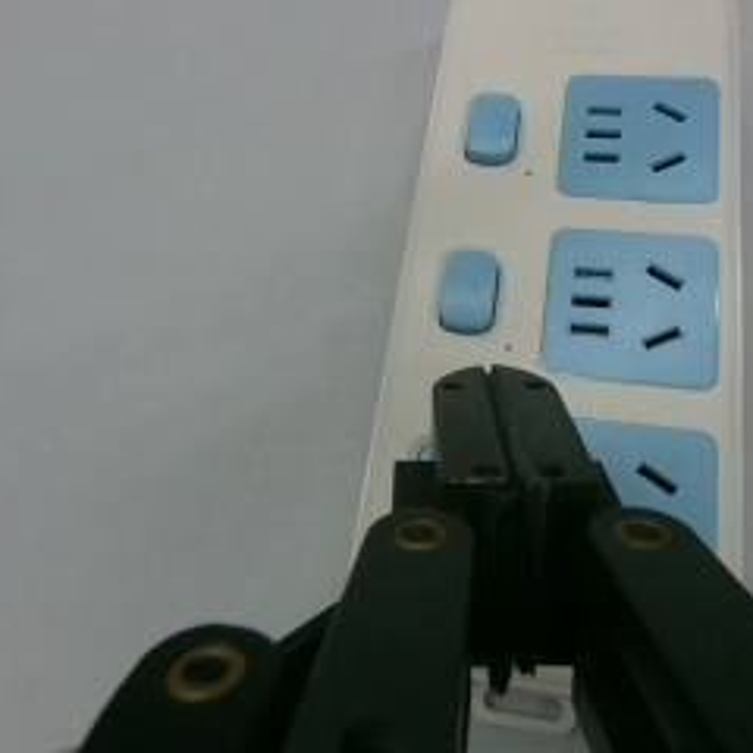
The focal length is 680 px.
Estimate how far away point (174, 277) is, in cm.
18.8
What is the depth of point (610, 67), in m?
0.159
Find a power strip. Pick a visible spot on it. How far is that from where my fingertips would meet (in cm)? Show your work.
Where the fingertips would meet: pixel (495, 415), depth ~ 11.2 cm
Power strip: pixel (569, 274), depth ~ 14.1 cm
Forward = object depth - fingertip depth = 14.1 - 11.2 = 2.9 cm
Right of the fingertips ~ 1.8 cm
Down from the fingertips ~ -2.8 cm
Straight-line distance = sqrt(forward**2 + right**2 + down**2) = sqrt(2.9**2 + 1.8**2 + (-2.8)**2) = 4.4 cm
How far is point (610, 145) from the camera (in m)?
0.151
